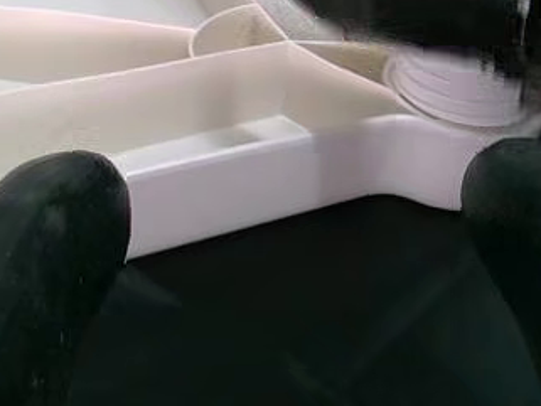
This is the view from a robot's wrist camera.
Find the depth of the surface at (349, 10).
Somewhere near 146 millimeters.

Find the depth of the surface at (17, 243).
Somewhere near 68 millimeters.

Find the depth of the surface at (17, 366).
Somewhere near 63 millimeters.

